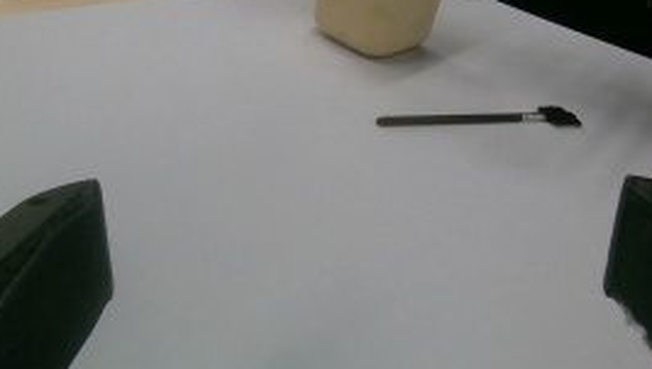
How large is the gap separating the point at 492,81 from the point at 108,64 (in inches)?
11.53

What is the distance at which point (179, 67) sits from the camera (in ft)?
1.172

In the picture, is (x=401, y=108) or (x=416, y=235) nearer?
(x=416, y=235)

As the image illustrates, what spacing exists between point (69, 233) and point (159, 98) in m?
0.259

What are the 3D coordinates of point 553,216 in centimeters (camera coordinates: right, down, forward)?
(12.5, 1.7, 29.8)

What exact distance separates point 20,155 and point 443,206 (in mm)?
218

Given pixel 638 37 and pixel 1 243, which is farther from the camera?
pixel 638 37

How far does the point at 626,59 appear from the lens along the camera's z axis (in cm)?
53.5

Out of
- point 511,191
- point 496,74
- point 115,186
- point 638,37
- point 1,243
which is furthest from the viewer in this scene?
point 638,37

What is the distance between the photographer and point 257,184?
27.2cm

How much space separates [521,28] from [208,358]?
1.634 ft

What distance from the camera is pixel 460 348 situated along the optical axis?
0.703ft

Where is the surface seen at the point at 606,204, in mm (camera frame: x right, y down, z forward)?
(166, 11, 319)

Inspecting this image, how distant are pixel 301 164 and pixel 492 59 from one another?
260 millimetres

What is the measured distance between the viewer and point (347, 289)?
227mm

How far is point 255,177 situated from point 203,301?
8.6 cm

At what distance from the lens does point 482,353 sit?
0.214 meters

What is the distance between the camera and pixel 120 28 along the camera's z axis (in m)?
0.390

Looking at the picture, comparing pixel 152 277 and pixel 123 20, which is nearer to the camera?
pixel 152 277

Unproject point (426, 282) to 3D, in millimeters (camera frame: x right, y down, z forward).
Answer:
(44, 43, 240)

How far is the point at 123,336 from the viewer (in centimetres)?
18.9

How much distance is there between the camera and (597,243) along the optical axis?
11.29 inches

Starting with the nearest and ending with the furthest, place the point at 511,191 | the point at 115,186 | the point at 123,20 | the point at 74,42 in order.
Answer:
1. the point at 115,186
2. the point at 511,191
3. the point at 74,42
4. the point at 123,20
